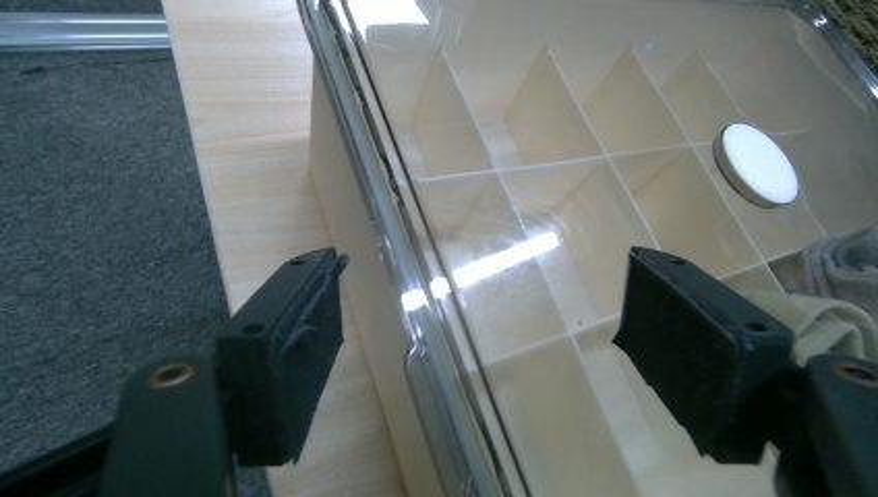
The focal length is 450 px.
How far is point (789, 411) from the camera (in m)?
0.07
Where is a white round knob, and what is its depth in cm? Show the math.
Location: (754, 164)
Edges: (722, 133), (790, 201)
Size in the image = √((790 - 722)² + (201 - 133)²) = 96 px
Actual size ≈ 3.5 cm
Distance from the camera = focal length · actual size / size in the image = 450 · 3.5 / 96 = 16.4 cm
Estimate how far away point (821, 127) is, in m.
0.26
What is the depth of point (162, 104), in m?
0.87
